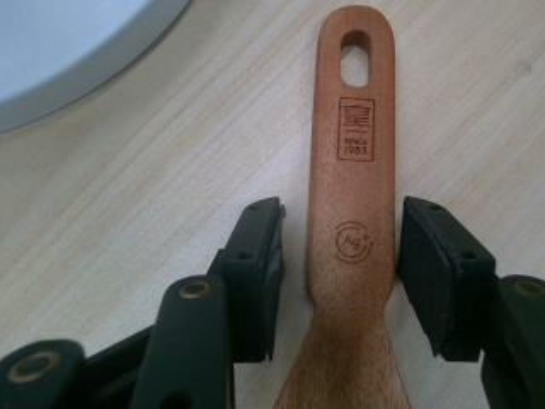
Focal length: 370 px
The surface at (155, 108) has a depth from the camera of 12.5 centimetres.
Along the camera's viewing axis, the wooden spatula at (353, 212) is 10.5 centimetres out.
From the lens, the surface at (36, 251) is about 11.8 centimetres away.
